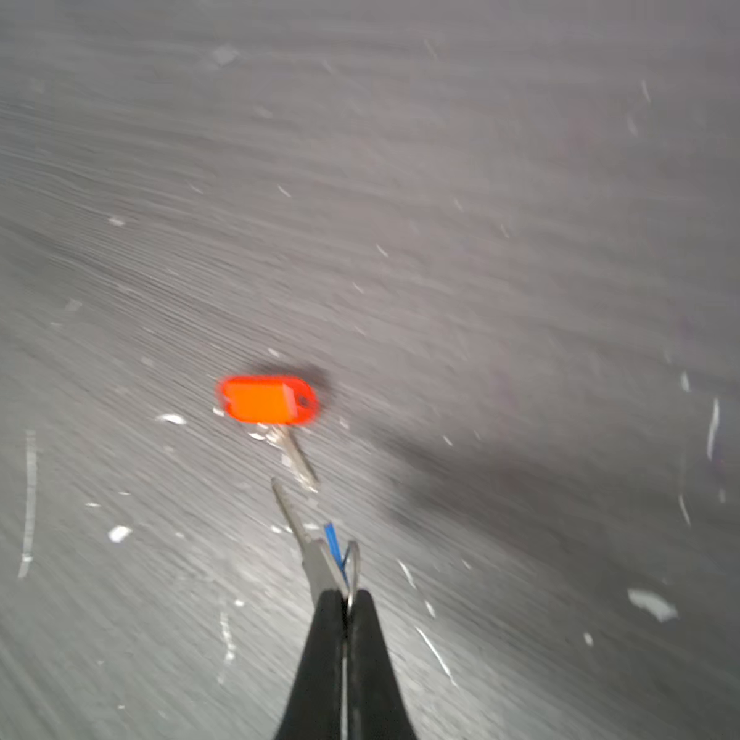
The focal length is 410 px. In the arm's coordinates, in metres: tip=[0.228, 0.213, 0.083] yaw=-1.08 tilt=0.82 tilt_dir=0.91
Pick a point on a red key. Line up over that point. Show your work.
Red key: at (269, 399)
Spot straight below the gripper: (415, 563)
Error right in the picture ≈ -0.056 m
Error up in the picture ≈ 0.062 m
Picture right, in the arm's axes = (cos(yaw), sin(yaw)) = (cos(-1.08), sin(-1.08)) = (0.471, -0.882)
Picture up, in the arm's axes = (-sin(yaw), cos(yaw)) = (0.882, 0.471)
Move = error right · picture right + error up · picture up = -0.056 · (0.471, -0.882) + 0.062 · (0.882, 0.471) = (0.028, 0.079) m
Goal = tip + move = (0.228, 0.213) + (0.028, 0.079) = (0.256, 0.292) m
Distance to move = √(0.028² + 0.079²) = 0.084 m
Lined up before moving (within 0.02 m)? 0.084 ≥ 0.02, so no
